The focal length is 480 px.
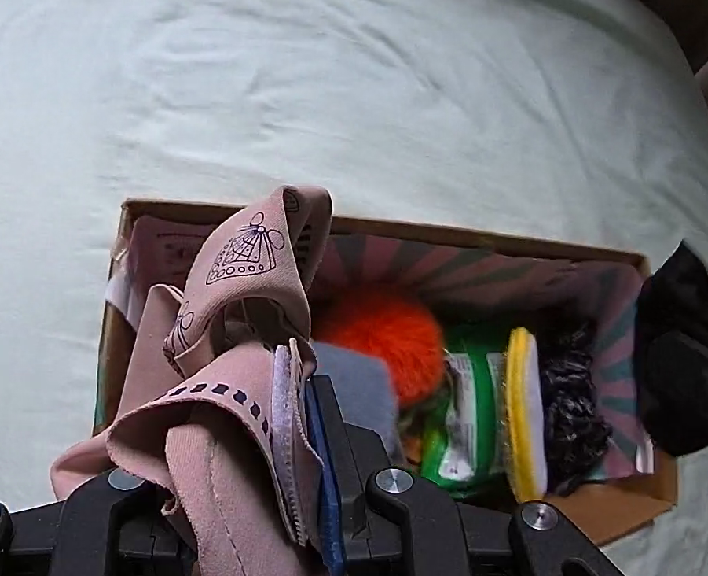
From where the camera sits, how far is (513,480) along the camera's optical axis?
0.237 meters

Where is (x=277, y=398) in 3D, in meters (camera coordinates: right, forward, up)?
(-0.014, 0.090, -0.021)

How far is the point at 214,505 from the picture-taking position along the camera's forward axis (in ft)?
0.227

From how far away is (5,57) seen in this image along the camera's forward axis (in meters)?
0.277

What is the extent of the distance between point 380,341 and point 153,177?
0.177 m

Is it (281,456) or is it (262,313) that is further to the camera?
(262,313)

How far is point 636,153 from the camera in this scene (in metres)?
0.470

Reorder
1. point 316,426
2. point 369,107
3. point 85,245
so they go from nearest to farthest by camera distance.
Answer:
point 316,426
point 85,245
point 369,107

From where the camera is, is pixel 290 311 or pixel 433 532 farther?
pixel 290 311

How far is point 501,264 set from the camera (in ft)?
0.849

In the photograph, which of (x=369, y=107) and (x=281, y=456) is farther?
(x=369, y=107)

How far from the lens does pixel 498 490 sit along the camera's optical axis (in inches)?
10.60

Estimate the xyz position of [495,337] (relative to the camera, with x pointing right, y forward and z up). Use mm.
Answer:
(90, 296, -31)

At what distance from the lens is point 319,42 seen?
1.222 ft

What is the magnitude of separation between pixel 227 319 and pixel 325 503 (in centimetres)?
4.8

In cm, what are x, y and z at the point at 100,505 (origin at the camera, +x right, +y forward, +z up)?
(-4.0, 6.6, -3.7)

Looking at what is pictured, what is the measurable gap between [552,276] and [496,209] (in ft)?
0.331

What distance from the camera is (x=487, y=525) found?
76mm

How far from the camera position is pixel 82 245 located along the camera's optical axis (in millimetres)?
255

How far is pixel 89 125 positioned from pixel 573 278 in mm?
338

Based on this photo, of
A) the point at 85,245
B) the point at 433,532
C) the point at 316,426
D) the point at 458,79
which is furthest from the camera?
the point at 458,79

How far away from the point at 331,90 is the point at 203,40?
0.111 m

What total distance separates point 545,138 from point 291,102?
0.242 m
